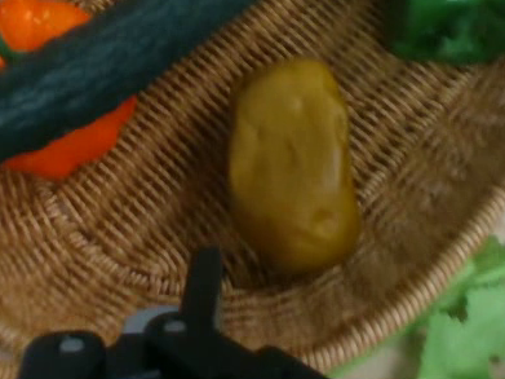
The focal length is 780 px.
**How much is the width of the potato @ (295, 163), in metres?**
0.051 metres.

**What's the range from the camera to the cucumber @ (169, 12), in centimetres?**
31.9 centimetres.

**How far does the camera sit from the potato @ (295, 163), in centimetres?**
31.6 centimetres.

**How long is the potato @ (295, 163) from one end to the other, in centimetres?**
9.0 centimetres.

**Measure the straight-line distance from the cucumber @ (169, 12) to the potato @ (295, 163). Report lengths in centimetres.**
8.0 centimetres.

